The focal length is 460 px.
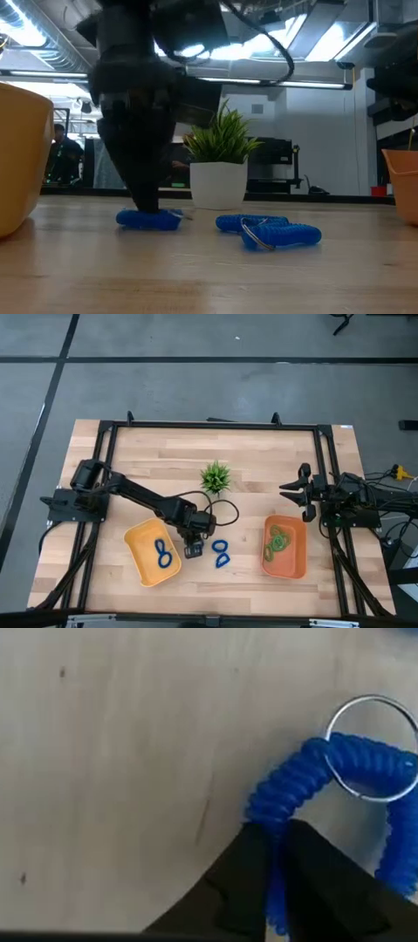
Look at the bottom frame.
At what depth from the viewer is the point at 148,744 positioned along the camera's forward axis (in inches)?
3.95

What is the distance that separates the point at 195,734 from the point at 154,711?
0.01 metres

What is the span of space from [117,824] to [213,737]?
1.14 inches

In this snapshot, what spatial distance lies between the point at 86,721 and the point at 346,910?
64 mm

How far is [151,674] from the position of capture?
97 mm

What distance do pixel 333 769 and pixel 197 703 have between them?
3.4 cm

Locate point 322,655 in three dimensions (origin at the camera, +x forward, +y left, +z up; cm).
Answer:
(10.3, -2.6, 3.0)

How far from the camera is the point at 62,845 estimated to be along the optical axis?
0.333 ft

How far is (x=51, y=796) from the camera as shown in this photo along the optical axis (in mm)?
99

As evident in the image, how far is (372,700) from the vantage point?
4.22 inches

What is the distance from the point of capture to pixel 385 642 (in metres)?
0.10

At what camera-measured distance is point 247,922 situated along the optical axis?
0.202 feet

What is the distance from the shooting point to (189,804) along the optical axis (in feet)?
0.34

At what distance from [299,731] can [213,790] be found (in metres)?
0.02

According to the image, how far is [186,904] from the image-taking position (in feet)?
0.22

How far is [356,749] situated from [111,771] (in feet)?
0.18

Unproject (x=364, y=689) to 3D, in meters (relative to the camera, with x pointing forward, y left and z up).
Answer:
(0.106, -0.037, 0.023)

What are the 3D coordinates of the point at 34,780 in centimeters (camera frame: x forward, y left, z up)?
(9.8, 3.7, 0.1)
